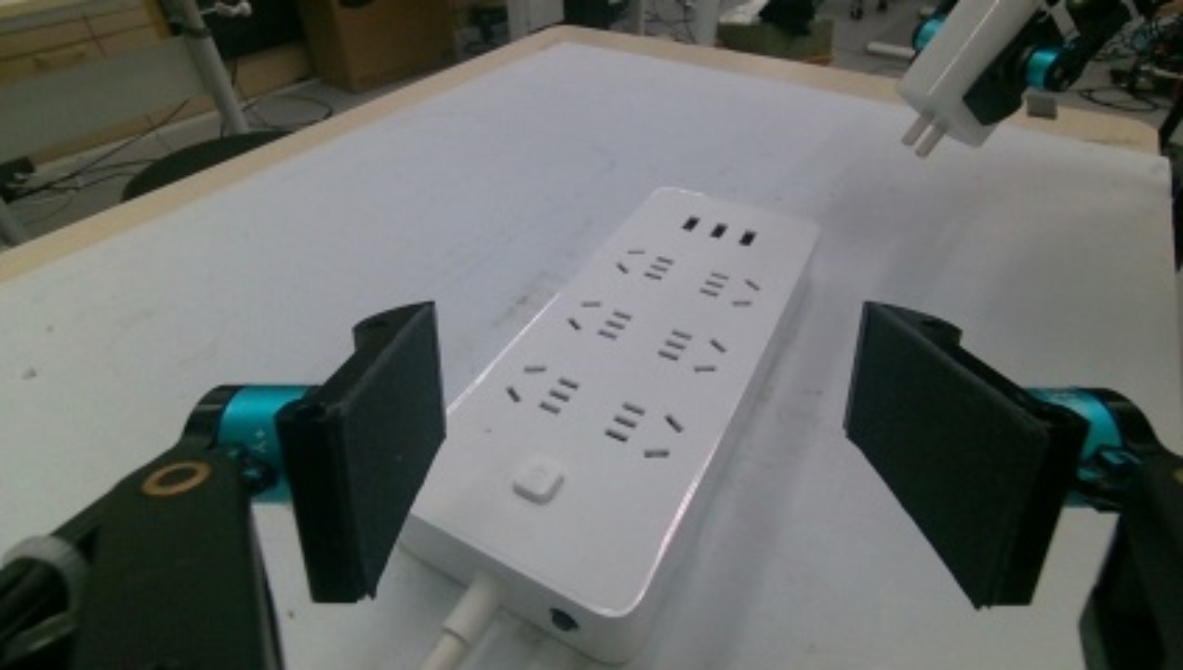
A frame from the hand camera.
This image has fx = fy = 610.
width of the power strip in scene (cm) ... 8.6
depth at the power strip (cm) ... 20.1
